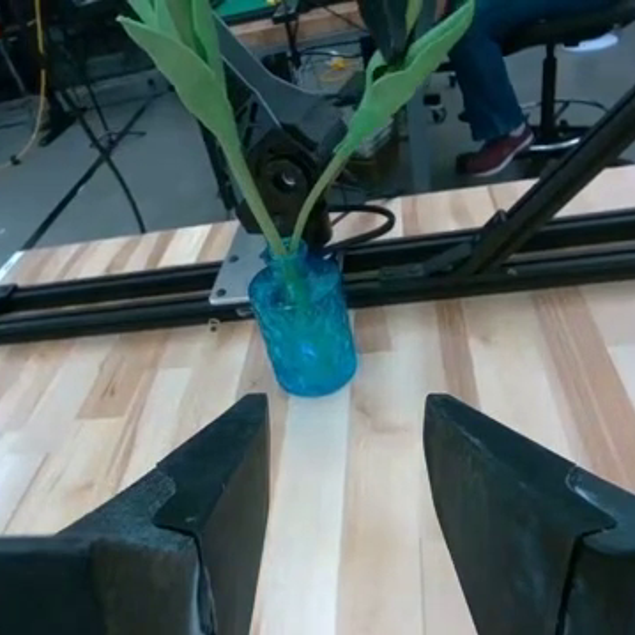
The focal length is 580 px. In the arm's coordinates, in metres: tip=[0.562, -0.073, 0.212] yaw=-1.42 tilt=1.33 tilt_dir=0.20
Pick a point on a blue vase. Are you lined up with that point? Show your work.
Blue vase: pixel (303, 328)
Going straight down, the gripper lands: below the image
Error right in the image ≈ -0.033 m
Error up in the image ≈ 0.244 m
Image right, in the arm's axes = (cos(yaw), sin(yaw)) = (cos(-1.42), sin(-1.42)) = (0.150, -0.989)
Image up, in the arm's axes = (-sin(yaw), cos(yaw)) = (0.989, 0.150)
Move = error right × image right + error up × image up = -0.033 × (0.150, -0.989) + 0.244 × (0.989, 0.150) = (0.236, 0.069) m
Goal = tip + move = (0.562, -0.073) + (0.236, 0.069) = (0.798, -0.004) m
Distance to move = √(0.236² + 0.069²) = 0.246 m
Lined up (within 0.02 m)? 0.246 ≥ 0.02, so no
